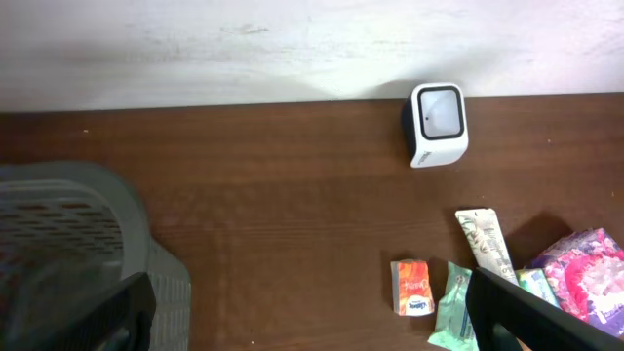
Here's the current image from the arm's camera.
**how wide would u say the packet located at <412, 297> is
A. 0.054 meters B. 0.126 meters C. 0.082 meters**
A.

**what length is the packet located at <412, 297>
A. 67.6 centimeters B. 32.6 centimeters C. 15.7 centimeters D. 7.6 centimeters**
D.

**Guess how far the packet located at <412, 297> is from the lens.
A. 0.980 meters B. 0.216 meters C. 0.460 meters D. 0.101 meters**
C.

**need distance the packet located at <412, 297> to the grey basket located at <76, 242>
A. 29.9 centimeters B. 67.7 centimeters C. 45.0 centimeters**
C.

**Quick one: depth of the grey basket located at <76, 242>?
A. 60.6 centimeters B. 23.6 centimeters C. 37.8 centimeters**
C.

